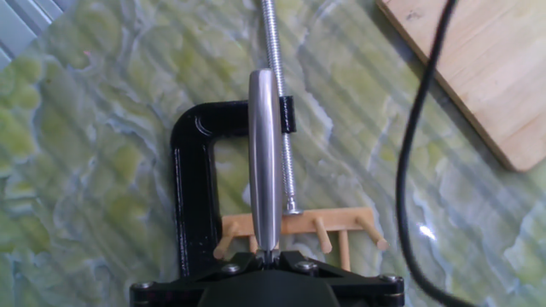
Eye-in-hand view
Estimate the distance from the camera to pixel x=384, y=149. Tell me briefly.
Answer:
About 408 mm.
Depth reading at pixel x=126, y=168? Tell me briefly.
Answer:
422 mm from the camera.
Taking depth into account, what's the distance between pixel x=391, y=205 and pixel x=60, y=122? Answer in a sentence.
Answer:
That's roughly 368 mm.
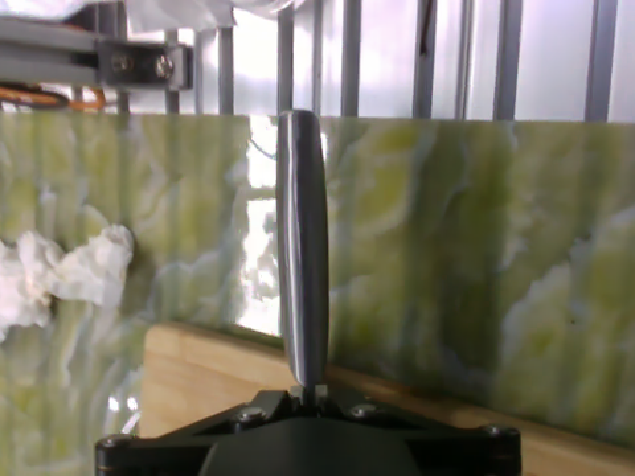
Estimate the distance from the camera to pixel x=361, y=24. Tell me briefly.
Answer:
About 308 mm.
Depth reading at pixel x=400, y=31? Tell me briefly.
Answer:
299 mm from the camera.
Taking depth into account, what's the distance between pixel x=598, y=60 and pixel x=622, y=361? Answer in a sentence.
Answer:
That's roughly 136 mm.
